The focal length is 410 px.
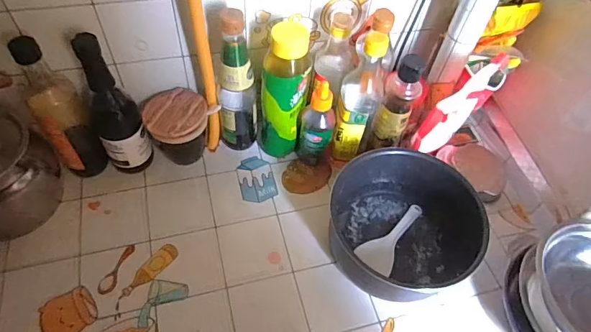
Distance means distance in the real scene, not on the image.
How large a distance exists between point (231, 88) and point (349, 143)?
207 mm

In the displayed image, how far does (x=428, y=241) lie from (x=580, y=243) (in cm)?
19.8

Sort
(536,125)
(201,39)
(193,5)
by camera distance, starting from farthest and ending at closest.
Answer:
1. (536,125)
2. (201,39)
3. (193,5)

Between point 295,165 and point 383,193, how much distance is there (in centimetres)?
15.9

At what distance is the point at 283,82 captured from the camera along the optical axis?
23.38 inches

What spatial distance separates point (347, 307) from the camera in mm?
582

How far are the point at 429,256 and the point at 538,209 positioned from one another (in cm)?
20.0

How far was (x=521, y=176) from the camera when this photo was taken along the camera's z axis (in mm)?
698

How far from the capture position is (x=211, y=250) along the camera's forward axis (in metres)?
0.620

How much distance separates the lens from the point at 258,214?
0.660 meters

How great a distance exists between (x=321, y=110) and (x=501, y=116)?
0.357 meters

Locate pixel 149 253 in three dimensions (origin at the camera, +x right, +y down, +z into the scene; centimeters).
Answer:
(-21.6, 13.0, 61.0)

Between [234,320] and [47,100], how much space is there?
1.285 feet

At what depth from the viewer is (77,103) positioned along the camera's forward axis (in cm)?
58.9

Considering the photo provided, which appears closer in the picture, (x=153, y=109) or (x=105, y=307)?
(x=105, y=307)

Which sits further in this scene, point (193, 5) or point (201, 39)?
point (201, 39)

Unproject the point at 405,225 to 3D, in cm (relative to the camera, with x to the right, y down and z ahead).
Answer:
(17.4, 9.4, 64.9)

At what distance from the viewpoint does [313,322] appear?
0.571m

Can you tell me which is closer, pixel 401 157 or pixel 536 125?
pixel 401 157

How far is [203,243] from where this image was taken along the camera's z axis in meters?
0.624

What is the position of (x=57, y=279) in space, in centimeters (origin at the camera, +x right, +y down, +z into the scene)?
(-33.4, 16.0, 57.6)

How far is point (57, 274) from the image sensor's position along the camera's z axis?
58.3 cm

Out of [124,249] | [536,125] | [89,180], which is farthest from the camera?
[536,125]
